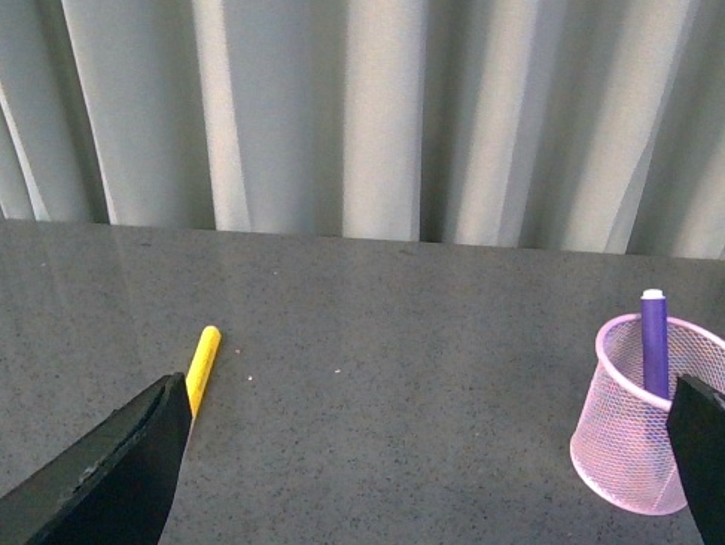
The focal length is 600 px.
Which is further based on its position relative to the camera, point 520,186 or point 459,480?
point 520,186

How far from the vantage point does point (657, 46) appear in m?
0.542

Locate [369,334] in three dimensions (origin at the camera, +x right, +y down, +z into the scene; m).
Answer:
(0.007, 0.054, 0.523)

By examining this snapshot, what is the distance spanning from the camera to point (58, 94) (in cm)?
62.4

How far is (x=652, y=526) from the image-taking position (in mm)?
363

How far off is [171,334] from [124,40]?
0.288 m

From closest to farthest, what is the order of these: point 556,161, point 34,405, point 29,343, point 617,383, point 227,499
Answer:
point 617,383
point 227,499
point 34,405
point 29,343
point 556,161

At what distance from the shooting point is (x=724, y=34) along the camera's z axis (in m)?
0.566

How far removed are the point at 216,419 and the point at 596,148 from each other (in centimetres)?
46.4

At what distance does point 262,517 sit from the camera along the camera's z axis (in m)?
0.360

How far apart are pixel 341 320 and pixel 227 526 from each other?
22.1 centimetres

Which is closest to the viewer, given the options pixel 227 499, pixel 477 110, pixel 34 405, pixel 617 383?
pixel 617 383

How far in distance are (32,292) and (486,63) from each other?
0.483 m

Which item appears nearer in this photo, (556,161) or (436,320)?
(436,320)

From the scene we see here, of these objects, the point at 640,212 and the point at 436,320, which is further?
the point at 640,212

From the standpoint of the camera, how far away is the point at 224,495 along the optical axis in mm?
372

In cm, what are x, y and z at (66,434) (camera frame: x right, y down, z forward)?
(-20.5, 11.2, 41.1)

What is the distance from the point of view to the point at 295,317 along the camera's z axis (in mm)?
539

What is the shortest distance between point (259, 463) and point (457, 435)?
139 millimetres

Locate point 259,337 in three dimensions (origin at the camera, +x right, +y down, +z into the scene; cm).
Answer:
(-8.8, 5.6, 51.3)

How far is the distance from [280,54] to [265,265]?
0.209 m

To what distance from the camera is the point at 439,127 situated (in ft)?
2.062

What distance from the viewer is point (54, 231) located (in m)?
0.662
